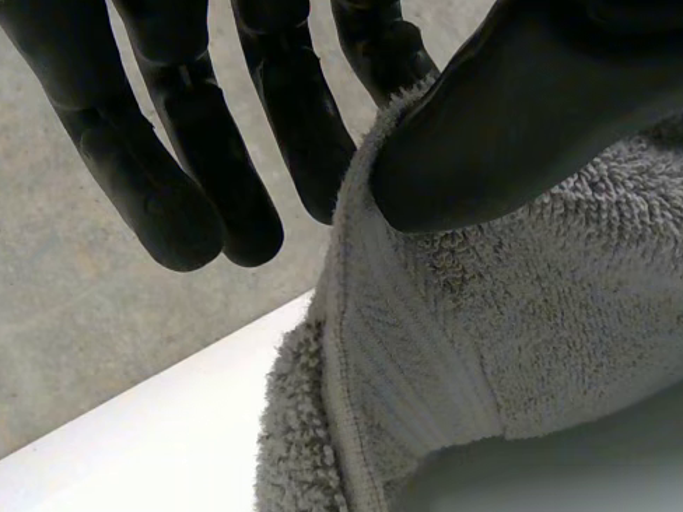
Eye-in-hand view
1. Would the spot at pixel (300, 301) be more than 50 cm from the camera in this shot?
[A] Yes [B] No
A
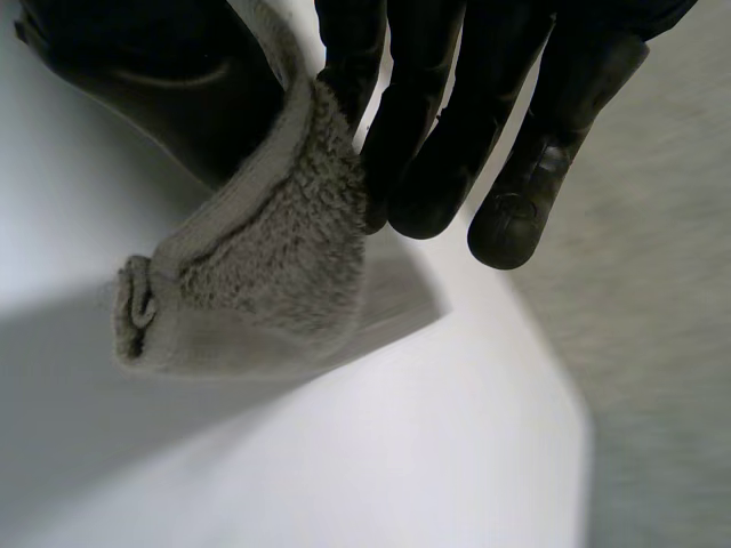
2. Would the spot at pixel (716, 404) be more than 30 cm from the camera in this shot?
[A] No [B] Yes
B
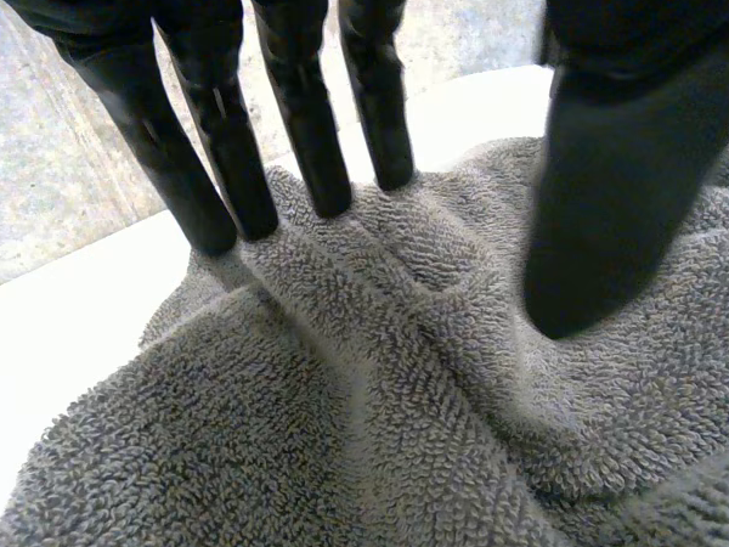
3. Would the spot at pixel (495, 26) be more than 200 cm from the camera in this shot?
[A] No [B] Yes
A
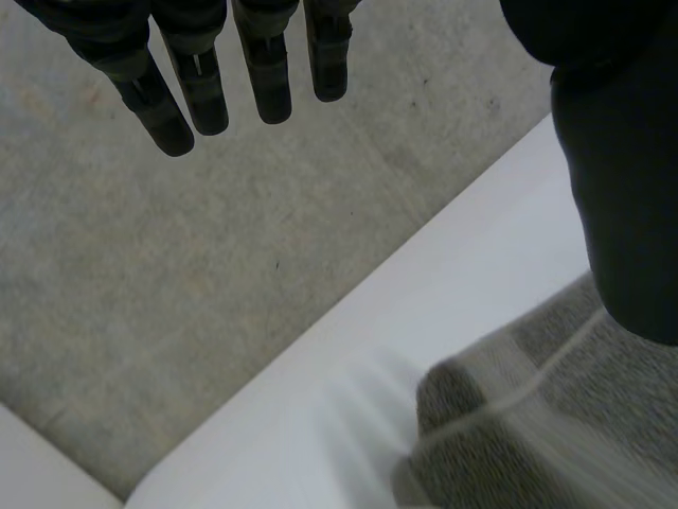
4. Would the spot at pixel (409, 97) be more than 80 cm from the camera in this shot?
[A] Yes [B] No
B
